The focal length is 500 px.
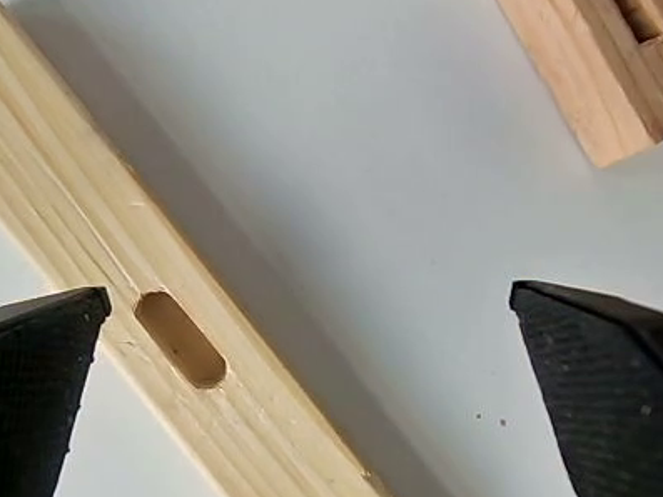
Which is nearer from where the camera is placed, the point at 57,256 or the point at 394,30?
the point at 57,256

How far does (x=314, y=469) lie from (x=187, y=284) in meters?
0.062

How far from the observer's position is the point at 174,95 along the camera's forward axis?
0.150 metres

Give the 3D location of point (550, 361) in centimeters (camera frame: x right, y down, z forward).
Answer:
(3.7, 1.9, 9.0)

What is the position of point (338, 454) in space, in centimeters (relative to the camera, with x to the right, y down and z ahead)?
(0.2, 5.7, 13.8)

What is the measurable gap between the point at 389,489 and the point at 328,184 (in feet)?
0.313

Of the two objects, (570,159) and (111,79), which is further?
(570,159)

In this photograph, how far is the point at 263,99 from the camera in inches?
6.17

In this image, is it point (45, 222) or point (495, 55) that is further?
point (495, 55)

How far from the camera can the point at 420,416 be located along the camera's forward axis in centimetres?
15.9

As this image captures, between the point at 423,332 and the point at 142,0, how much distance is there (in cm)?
13.4

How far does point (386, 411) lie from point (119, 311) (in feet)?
0.278

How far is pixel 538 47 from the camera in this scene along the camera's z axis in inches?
7.22

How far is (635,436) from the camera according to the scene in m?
0.067

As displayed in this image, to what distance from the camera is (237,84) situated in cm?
15.5

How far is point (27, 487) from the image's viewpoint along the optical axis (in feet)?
0.224

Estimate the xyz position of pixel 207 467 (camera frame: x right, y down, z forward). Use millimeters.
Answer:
(-34, 60, 134)

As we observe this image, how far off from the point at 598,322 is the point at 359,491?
9.0cm

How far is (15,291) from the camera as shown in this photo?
130 millimetres

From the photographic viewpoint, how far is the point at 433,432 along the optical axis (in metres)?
0.159

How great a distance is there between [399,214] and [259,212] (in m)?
0.046
